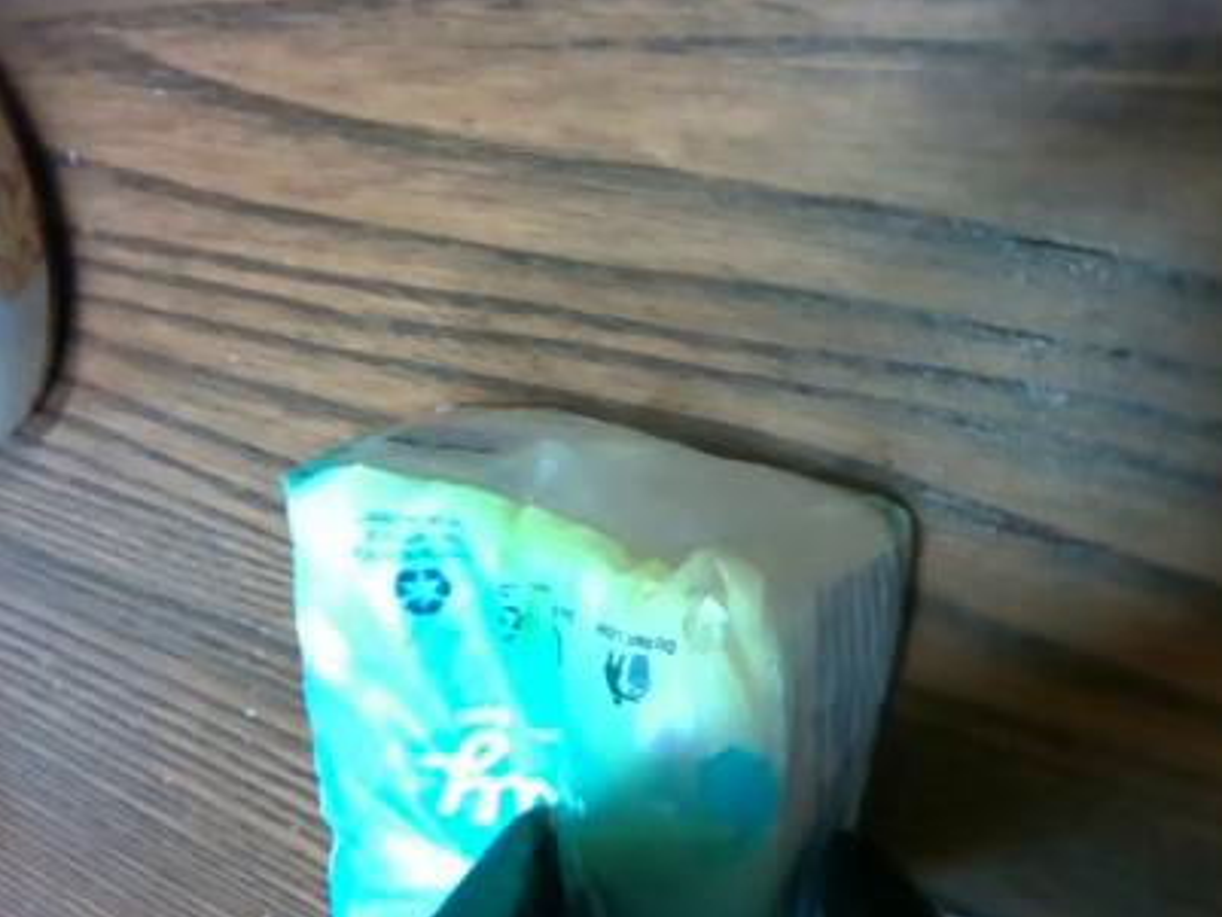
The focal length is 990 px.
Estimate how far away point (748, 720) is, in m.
0.080
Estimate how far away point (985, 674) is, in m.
0.088
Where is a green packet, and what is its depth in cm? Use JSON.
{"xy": [601, 601], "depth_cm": 8.2}
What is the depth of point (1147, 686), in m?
0.082
